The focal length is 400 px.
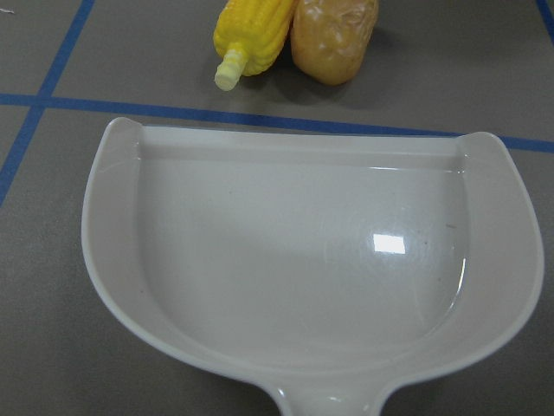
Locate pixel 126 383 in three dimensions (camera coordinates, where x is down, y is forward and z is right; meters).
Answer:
(0.086, 0.199, -0.075)

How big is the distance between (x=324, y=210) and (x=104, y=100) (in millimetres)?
176

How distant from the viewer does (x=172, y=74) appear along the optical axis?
30.2 cm

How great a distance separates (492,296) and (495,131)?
135 mm

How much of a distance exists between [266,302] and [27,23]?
298 mm

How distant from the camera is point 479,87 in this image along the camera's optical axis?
1.009ft

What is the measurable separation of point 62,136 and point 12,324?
0.125m

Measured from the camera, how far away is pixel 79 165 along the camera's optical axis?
25.9 centimetres

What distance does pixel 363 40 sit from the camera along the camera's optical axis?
11.36 inches

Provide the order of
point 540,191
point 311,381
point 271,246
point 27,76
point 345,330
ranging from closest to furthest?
1. point 311,381
2. point 345,330
3. point 271,246
4. point 540,191
5. point 27,76

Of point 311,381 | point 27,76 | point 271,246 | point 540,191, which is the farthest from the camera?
point 27,76

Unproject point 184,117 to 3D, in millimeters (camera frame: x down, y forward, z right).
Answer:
(-65, 282, -65)

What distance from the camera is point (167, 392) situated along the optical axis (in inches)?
7.79

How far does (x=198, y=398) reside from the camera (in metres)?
0.197

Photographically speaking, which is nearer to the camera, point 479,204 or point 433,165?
point 479,204

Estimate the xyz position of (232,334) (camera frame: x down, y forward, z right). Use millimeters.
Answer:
(65, 211, -24)

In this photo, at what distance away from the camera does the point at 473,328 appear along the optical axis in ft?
0.664

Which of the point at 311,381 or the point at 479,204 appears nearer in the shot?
the point at 311,381

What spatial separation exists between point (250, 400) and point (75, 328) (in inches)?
3.89

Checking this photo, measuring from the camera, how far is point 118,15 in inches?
13.03

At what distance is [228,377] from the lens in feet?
0.663

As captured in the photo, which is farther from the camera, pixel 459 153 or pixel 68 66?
pixel 68 66

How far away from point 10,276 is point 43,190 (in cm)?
5.7
